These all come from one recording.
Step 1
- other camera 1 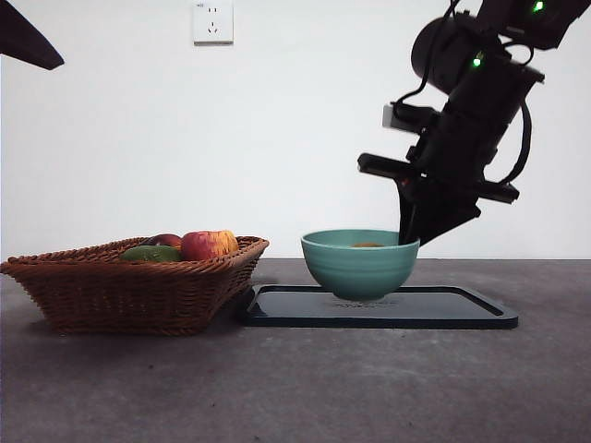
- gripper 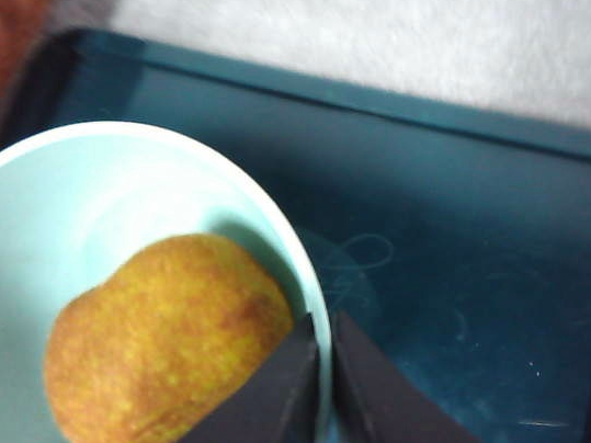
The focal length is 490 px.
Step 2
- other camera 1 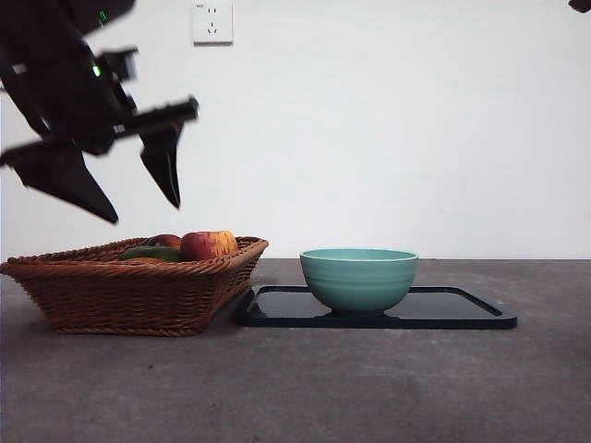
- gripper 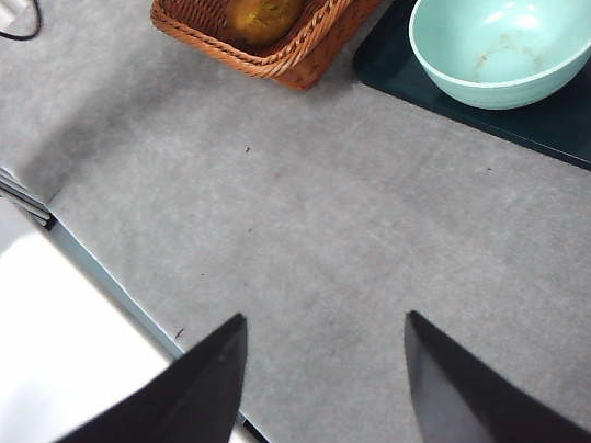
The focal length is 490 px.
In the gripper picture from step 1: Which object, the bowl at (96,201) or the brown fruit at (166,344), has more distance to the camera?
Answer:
That would be the bowl.
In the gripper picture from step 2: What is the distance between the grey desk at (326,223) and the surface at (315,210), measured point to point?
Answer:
Best guess: 1.6 cm.
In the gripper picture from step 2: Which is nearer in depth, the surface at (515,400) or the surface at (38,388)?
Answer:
The surface at (515,400) is in front.
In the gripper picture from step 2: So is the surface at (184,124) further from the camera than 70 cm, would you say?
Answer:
No.
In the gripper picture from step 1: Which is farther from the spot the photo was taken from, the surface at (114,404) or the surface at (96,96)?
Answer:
Looks like the surface at (96,96).
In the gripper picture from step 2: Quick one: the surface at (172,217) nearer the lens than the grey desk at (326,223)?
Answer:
No.
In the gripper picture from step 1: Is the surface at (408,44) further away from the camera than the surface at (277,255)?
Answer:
Yes.
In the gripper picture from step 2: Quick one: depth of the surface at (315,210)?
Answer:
It's about 36.8 cm away.
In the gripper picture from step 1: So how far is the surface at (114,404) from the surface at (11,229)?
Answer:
It's about 6.0 cm.
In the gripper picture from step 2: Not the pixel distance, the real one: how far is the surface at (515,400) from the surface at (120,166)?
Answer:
I get 45.3 cm.
